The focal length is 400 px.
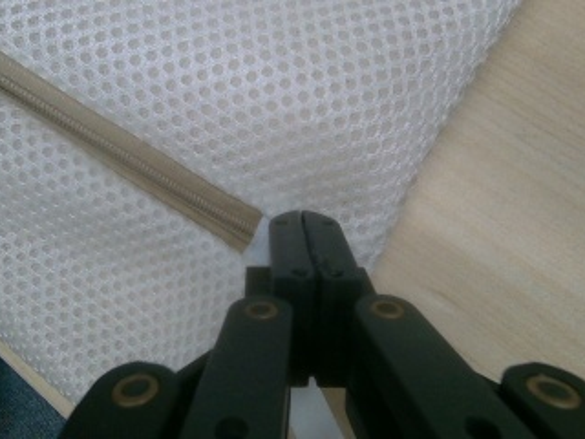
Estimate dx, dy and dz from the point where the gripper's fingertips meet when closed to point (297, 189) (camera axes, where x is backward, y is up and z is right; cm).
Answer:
(0.9, 1.4, 0.0)

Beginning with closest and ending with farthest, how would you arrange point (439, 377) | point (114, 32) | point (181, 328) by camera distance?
1. point (439, 377)
2. point (181, 328)
3. point (114, 32)

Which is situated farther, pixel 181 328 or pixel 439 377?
pixel 181 328

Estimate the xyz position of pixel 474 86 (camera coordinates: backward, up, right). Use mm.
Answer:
(-116, 38, 51)

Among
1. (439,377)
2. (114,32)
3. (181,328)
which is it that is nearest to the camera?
(439,377)

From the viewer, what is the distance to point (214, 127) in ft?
0.372

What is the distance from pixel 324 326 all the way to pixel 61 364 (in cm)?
7.6

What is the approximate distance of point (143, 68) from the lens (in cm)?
11.7

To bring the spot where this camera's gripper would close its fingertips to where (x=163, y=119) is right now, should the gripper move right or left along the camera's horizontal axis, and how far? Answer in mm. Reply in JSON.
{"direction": "left", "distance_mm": 39}

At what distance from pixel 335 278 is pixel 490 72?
84 mm

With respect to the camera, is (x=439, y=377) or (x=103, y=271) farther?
(x=103, y=271)

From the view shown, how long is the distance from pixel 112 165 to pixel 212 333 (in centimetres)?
5.9

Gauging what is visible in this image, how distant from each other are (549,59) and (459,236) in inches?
2.18

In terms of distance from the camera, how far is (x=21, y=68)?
11.8cm

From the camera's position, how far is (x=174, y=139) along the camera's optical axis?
115 millimetres

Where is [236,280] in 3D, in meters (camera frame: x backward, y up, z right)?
(-0.096, -0.015, -0.014)

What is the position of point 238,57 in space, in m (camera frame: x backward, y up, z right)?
(-0.117, 0.048, -0.016)

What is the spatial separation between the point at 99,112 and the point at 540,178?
128 mm

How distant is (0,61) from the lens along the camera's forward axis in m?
0.115

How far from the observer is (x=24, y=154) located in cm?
11.6

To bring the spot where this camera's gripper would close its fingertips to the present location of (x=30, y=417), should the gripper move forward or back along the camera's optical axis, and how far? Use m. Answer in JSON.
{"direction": "forward", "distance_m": 0.052}

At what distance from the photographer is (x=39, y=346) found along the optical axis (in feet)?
0.366

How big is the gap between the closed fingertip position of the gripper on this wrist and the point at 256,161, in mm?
26

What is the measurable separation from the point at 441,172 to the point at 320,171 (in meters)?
0.034

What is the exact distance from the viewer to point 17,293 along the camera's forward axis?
112 millimetres

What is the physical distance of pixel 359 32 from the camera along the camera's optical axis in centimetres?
11.7

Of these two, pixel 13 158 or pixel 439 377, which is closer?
pixel 439 377
